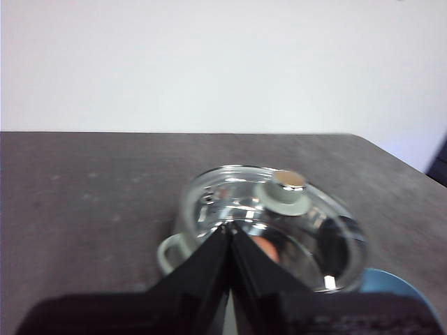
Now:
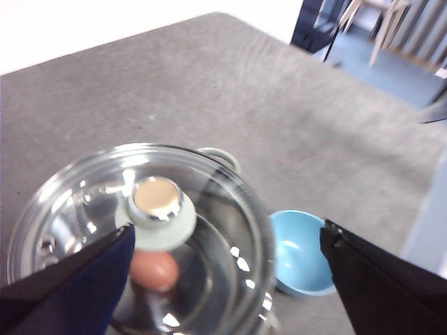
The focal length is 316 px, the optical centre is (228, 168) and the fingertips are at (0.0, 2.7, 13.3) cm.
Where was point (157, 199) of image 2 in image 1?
[288, 180]
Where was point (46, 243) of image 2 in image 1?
[207, 199]
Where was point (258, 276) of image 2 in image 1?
[352, 271]
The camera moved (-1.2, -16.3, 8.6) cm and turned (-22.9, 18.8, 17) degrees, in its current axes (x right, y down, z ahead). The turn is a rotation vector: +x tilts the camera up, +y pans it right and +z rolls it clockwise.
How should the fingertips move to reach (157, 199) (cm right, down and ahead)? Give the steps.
In image 1: (288, 180)
Lens distortion: small
Corrected for the turn = (288, 180) rotated by (22.9, -18.8, -17) degrees = (165, 46)
Disparity in y = 46 − 199 = -153 px
Pixels from centre = 46 − 168 = -122 px
Depth = (focal length × move down − pixels from centre × move ahead) / disparity = (316 × (-16.3) − (-122) × 8.6) / (-153) = (-5150.8 − (-1049.2)) / (-153) = -4101.6 / (-153) = 26.8 cm
Right of the camera = (x − centre x) × depth / focal length = (157 − 228) × 26.8 / 316 = -6.0 cm
Down from the camera = (y − centre y) × depth / focal length = (199 − 168) × 26.8 / 316 = 2.6 cm
Offset = (right, down, depth) − fingertips = (-6.0, 2.6, 26.8) − (0.0, 2.7, 13.3) = (-6.0, -0.1, 13.5) cm
Between the fingers? no
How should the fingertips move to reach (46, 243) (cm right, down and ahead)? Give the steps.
In image 1: (207, 199)
Lens distortion: small
Corrected for the turn = (207, 199) rotated by (22.9, -18.8, -17) degrees = (85, 90)
Disparity in y = 90 − 243 = -153 px
Pixels from centre = 90 − 168 = -78 px
Depth = (focal length × move down − pixels from centre × move ahead) / disparity = (316 × (-16.3) − (-78) × 8.6) / (-153) = (-5150.8 − (-670.8)) / (-153) = -4480 / (-153) = 29.3 cm
Right of the camera = (x − centre x) × depth / focal length = (46 − 228) × 29.3 / 316 = -16.9 cm
Down from the camera = (y − centre y) × depth / focal length = (243 − 168) × 29.3 / 316 = 7.0 cm
Offset = (right, down, depth) − fingertips = (-16.9, 7.0, 29.3) − (0.0, 2.7, 13.3) = (-16.9, 4.3, 16.0) cm
Between the fingers? no
